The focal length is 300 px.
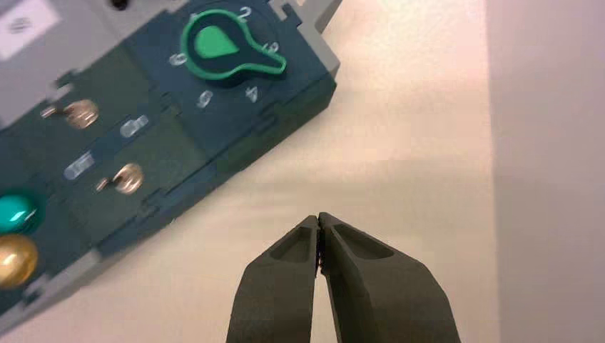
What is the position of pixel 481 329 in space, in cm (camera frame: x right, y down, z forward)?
(17.7, 15.7, 29.4)

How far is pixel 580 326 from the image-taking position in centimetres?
29.3

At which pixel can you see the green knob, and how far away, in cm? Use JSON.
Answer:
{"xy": [228, 51], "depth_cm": 19.4}

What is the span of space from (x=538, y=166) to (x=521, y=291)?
12.3cm

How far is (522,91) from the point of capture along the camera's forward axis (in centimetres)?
29.6

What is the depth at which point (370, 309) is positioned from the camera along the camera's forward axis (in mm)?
70

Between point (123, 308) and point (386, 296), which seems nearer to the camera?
point (386, 296)

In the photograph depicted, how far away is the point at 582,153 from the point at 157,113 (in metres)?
0.39

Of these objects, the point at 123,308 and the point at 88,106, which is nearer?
the point at 88,106

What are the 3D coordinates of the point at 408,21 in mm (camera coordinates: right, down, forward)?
(106, -146, 297)

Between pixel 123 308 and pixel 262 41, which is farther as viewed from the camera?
pixel 123 308

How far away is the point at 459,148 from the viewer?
0.30 m

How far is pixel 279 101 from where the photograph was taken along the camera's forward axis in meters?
0.21

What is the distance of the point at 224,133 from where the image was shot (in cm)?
21.3

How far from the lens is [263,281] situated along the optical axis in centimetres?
7.5

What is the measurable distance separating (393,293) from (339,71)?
259mm

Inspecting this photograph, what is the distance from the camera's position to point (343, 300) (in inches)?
4.13

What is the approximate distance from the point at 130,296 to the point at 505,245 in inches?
14.67
